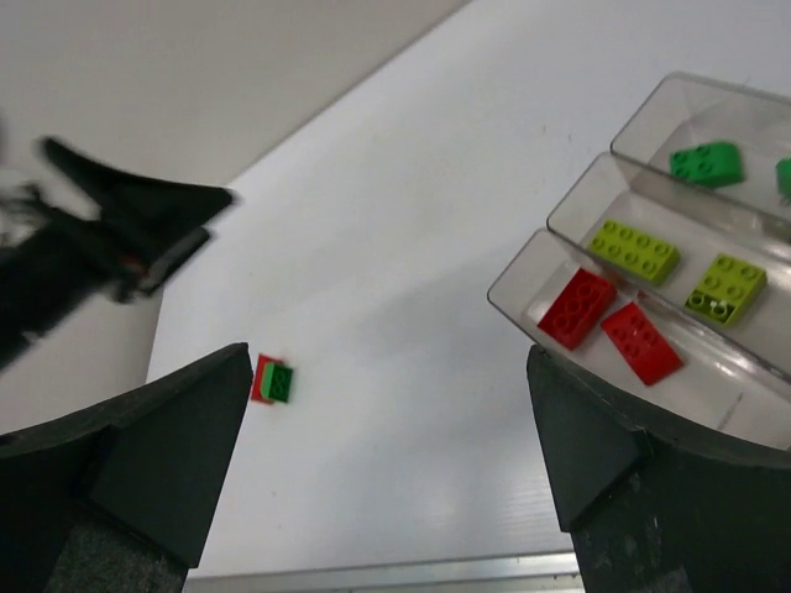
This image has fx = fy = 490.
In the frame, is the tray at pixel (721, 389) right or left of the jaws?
right

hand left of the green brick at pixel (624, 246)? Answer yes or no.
yes

